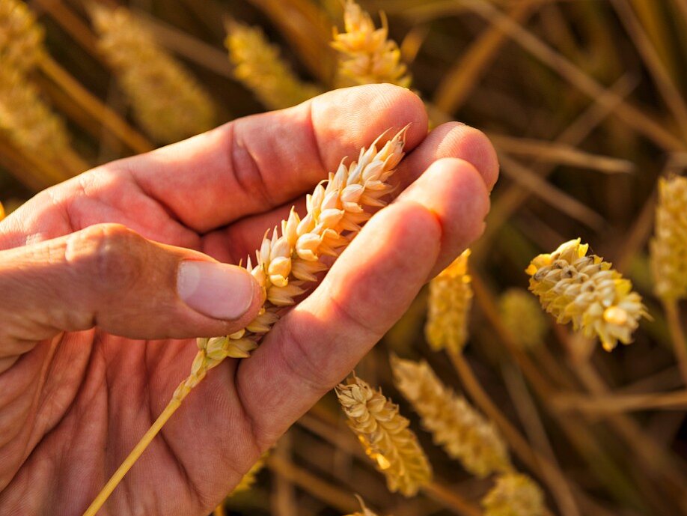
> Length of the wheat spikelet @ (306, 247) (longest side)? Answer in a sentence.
It measures roughly 8.6 centimeters.
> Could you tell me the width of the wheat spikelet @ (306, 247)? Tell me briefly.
Something like 1.5 centimeters.
